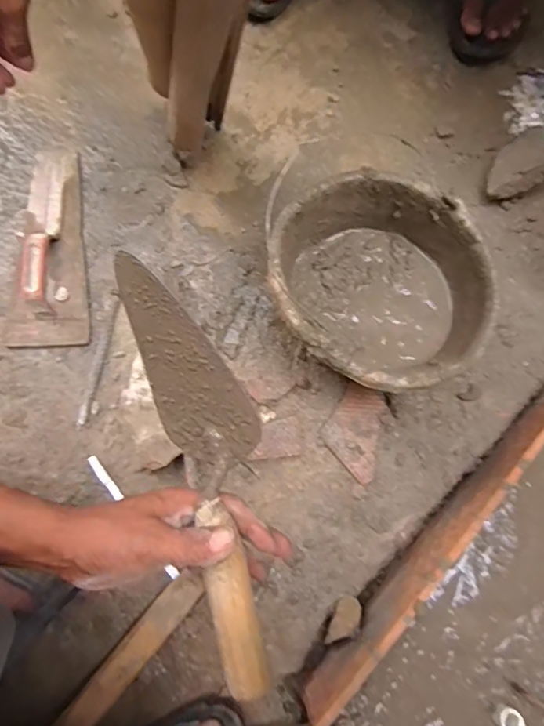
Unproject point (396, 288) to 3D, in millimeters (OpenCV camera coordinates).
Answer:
(147, -88, 560)

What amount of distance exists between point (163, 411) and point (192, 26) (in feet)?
1.170

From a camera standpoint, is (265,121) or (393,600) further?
(265,121)

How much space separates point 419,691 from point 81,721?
369 millimetres

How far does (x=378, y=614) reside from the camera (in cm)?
53.9

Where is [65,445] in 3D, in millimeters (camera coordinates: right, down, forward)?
(-258, 103, 592)

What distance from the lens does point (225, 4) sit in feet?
1.350

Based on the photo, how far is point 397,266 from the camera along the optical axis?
1.856 ft

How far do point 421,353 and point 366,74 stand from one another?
47.4cm

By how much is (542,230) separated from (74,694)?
829 mm

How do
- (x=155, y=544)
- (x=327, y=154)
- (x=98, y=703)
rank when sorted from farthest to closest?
1. (x=327, y=154)
2. (x=98, y=703)
3. (x=155, y=544)

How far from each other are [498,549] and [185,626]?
0.376 metres

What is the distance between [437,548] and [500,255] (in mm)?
399

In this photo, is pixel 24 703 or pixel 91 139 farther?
pixel 91 139

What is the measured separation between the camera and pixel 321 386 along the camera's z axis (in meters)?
0.617

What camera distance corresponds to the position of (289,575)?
1.881 feet

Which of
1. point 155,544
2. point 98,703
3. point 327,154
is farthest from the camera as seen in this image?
point 327,154

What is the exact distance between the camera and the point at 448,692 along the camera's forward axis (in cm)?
52.0

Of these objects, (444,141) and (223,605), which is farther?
(444,141)

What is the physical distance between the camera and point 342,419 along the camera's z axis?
59.6 centimetres

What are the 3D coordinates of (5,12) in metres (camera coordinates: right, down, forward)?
(-0.243, -0.319, 0.431)

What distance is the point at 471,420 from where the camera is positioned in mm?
606

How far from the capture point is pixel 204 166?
2.232 ft
